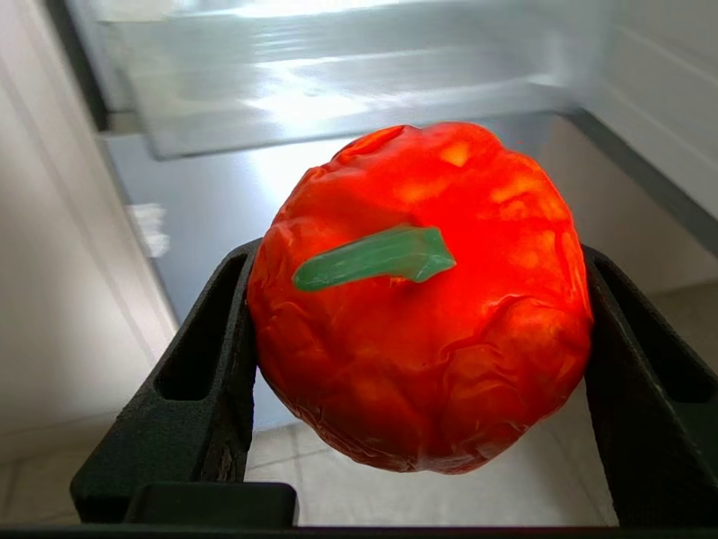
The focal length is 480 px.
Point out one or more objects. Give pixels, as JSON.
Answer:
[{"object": "green stem", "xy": [375, 259]}]

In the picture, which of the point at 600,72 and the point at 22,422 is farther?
the point at 22,422

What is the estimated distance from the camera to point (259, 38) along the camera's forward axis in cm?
51.8

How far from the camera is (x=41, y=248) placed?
76.0cm

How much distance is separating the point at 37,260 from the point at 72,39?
35.4 centimetres

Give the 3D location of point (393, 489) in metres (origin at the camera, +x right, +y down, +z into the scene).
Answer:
(0.076, 0.483, 1.054)

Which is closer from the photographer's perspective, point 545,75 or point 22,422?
point 545,75

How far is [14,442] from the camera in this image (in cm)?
106.5

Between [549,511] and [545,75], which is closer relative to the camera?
[545,75]

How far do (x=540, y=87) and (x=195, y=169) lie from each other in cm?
42.7

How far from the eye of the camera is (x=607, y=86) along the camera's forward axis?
39.8 cm

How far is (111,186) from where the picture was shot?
71.9 centimetres

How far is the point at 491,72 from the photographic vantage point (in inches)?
19.65

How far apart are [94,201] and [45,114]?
0.455ft

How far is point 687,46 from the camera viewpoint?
1.106 feet

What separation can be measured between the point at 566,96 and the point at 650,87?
7.7cm

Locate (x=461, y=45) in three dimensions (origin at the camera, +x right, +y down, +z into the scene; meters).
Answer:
(0.110, -0.242, 0.518)

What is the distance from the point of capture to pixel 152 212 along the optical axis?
2.181ft
